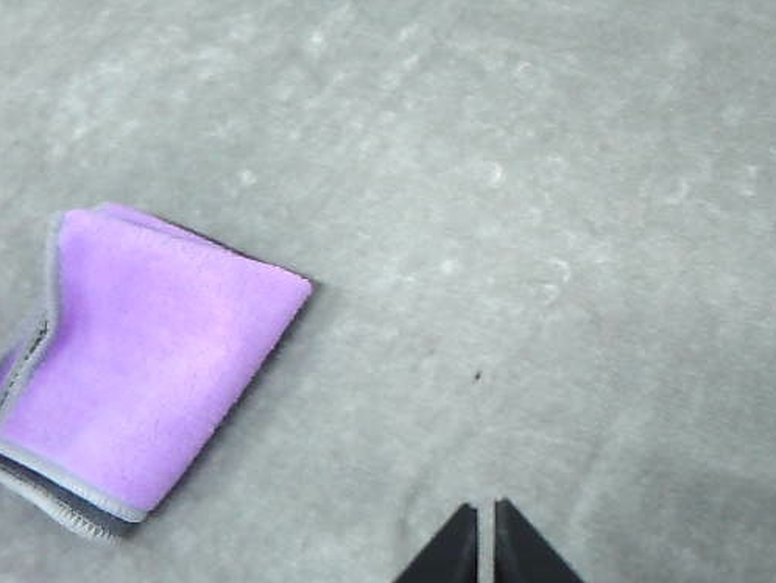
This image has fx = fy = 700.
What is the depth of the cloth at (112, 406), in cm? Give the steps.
True size ≈ 13.6 cm
Edges: (57, 523), (194, 234)
Size in the image = √((194 − 57)² + (523 − 234)²) = 320 px
Distance = focal length × true size ÷ size in the image = 700 × 13.6 ÷ 320 = 29.8 cm
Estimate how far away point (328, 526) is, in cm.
26.9
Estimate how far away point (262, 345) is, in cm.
29.6
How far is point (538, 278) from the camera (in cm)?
29.8
